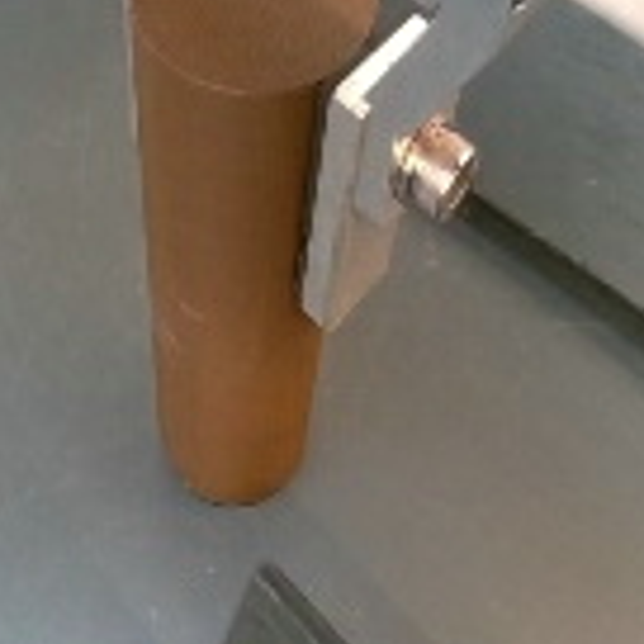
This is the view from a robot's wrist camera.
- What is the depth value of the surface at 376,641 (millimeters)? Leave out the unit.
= 175
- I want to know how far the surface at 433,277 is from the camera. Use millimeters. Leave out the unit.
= 230
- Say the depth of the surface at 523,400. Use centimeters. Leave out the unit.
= 21.1
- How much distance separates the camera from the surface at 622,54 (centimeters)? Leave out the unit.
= 21.8
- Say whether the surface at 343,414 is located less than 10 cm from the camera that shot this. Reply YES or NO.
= NO
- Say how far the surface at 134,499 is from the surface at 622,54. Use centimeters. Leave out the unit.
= 16.0
